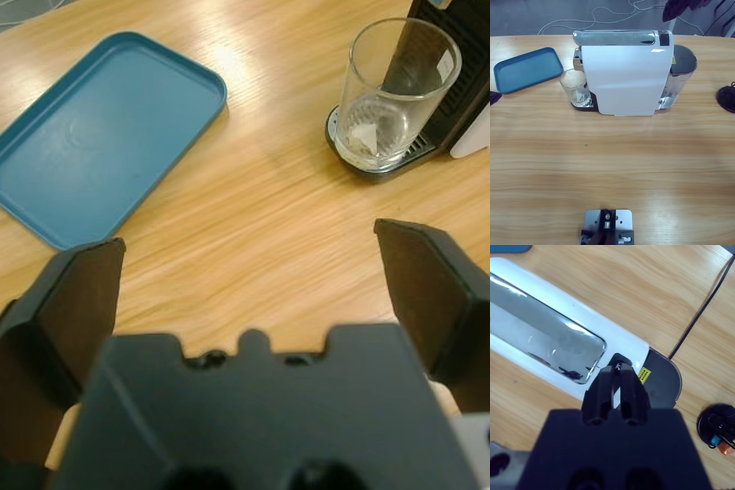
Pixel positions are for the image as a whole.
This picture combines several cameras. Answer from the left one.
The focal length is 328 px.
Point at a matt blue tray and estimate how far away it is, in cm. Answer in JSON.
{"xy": [104, 137], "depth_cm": 33.8}
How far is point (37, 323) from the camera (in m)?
0.071
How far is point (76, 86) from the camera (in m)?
0.357
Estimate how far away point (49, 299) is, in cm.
7.5
